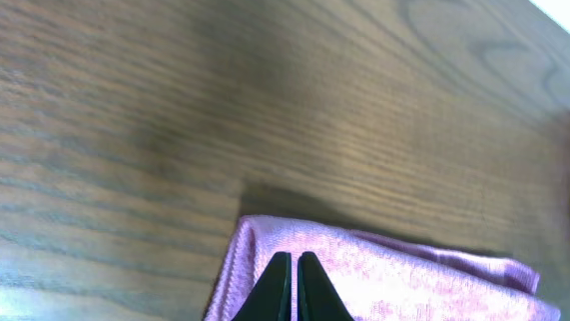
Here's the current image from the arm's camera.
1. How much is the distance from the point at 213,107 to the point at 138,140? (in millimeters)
43 mm.
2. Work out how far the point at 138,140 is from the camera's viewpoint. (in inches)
6.5 in.
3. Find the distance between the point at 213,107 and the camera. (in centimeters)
18.4 cm.
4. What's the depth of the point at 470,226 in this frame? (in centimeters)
29.1 cm.
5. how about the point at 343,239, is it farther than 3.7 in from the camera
Yep.
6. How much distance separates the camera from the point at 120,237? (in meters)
0.159 m.
